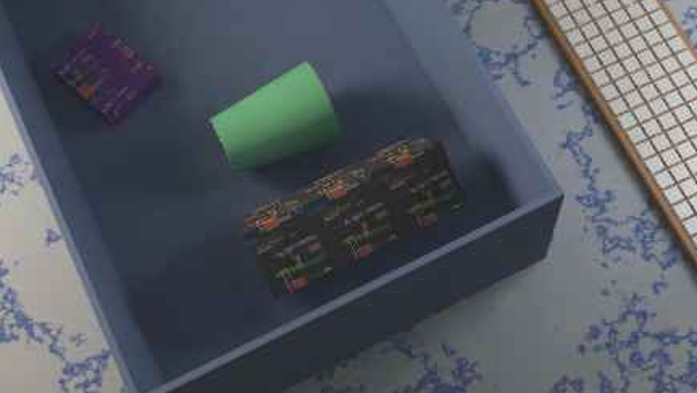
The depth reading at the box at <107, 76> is 1113 millimeters.
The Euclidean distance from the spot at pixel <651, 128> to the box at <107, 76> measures 581 millimeters.
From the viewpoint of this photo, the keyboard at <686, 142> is 1043 millimeters away.
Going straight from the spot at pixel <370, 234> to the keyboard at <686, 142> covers 352 millimeters.
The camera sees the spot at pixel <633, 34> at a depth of 1097 millimeters.
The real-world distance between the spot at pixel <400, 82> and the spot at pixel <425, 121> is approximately 54 millimeters.
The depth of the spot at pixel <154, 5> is 1175 millimeters.
